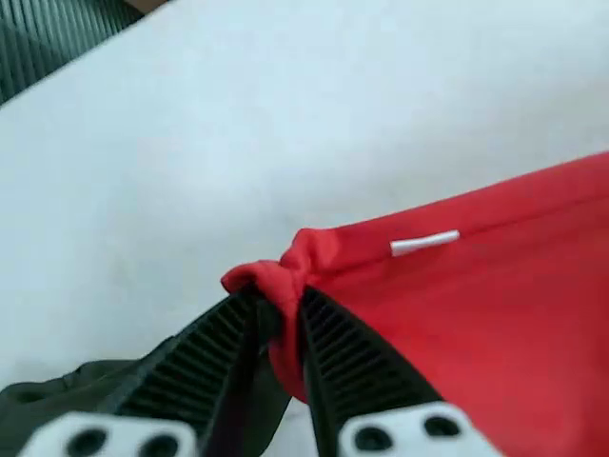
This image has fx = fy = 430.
The scene depth at the spot at [559, 59] is 21.8 centimetres.
The spot at [137, 185] has a depth from the camera of 29.0 centimetres.
Behind the spot at [153, 409], at a greater camera distance, sits the spot at [118, 181], by 21.5 centimetres.
The spot at [341, 337] appears at a camera distance of 10.4 centimetres.
Of the spot at [408, 409] and the spot at [470, 75], the camera is closer to the spot at [408, 409].
distance from the spot at [559, 59] to the spot at [118, 181] is roughly 27.4 centimetres
